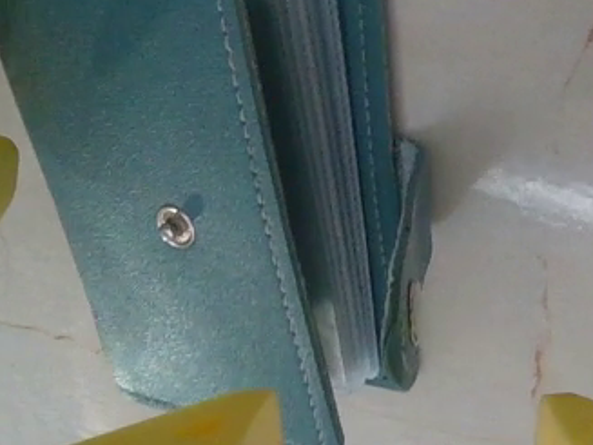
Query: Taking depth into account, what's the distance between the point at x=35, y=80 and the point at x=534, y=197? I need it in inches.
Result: ~4.0 in
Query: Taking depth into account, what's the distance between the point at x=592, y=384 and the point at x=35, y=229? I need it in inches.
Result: ~5.8 in
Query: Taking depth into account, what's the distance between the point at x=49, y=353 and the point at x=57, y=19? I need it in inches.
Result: ~4.8 in
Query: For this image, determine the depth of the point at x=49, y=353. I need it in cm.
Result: ~22.6 cm
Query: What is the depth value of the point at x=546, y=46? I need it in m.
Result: ~0.122 m
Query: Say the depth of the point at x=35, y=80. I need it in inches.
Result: ~5.7 in
